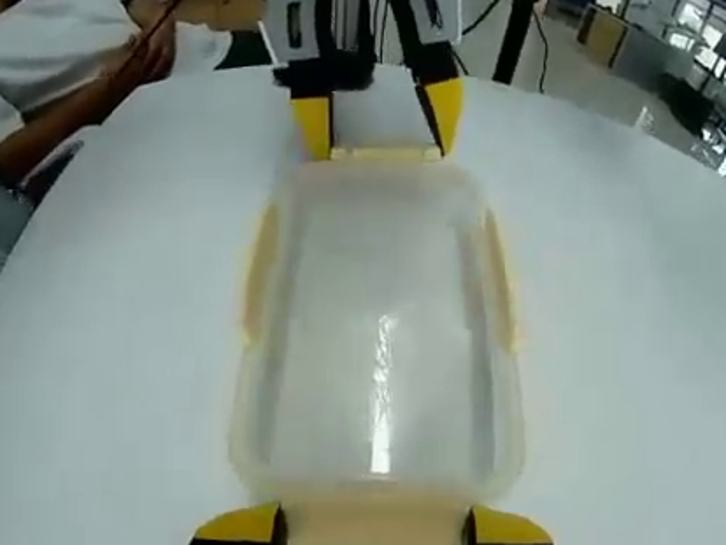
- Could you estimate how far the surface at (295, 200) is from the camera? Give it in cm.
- Approx. 20.7 cm.
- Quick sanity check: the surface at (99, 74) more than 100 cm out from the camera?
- No.
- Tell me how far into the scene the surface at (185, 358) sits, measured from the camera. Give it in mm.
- Approx. 163 mm.
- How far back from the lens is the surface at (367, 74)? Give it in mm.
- Approx. 335 mm.
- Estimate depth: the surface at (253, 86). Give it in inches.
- Approx. 13.3 in.
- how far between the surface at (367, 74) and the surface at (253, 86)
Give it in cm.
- Approx. 11.5 cm.
